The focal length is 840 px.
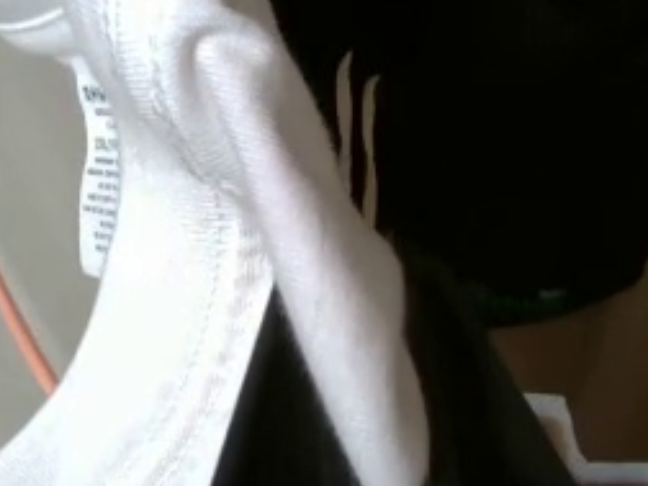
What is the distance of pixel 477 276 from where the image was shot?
653 mm

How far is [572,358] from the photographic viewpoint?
3.947 ft

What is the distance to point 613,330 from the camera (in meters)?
1.114

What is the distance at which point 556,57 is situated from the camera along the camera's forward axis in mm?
533

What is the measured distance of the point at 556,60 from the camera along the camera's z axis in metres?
0.534
